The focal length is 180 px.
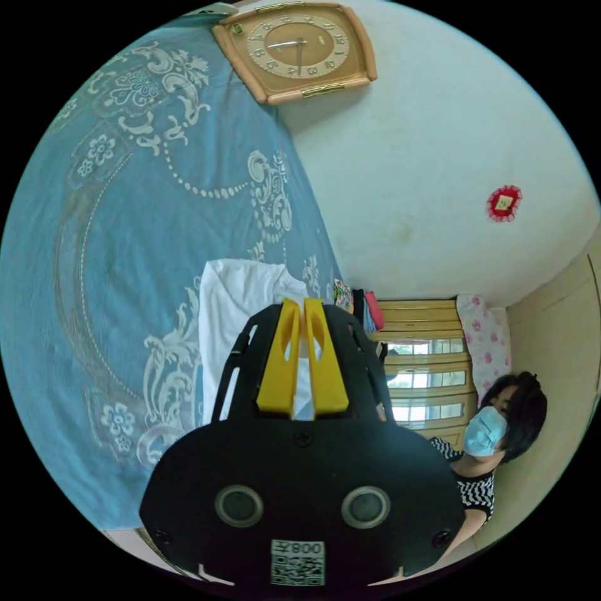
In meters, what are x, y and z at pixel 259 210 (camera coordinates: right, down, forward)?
(-0.115, -0.247, 0.409)

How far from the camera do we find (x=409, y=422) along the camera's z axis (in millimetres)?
1712

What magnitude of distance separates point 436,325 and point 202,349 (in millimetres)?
2608

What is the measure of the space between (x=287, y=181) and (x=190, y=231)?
476 mm

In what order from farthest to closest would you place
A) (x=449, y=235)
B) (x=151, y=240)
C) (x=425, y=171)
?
(x=449, y=235) → (x=425, y=171) → (x=151, y=240)

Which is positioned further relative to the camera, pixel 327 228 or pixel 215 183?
pixel 327 228

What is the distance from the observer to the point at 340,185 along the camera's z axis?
808mm

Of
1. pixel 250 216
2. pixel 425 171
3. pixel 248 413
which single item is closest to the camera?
pixel 248 413

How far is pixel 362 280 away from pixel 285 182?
152.0cm

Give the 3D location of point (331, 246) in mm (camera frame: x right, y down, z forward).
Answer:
(212, -443, 1282)

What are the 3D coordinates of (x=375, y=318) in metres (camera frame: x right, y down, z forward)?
(0.760, 0.137, 1.748)

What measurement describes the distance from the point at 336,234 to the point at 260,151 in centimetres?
90.8

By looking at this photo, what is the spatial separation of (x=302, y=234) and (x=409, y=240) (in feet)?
3.076

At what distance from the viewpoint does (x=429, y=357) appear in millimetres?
1913

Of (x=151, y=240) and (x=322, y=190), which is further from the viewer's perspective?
(x=322, y=190)

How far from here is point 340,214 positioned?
1015mm

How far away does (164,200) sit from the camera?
17.5cm

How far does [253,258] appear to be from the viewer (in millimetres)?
398

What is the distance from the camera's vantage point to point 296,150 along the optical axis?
61.5cm

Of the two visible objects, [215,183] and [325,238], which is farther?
[325,238]

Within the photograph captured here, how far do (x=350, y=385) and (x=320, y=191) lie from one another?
103.8 cm

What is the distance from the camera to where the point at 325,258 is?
1.095m

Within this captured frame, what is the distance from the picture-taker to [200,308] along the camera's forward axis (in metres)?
0.250
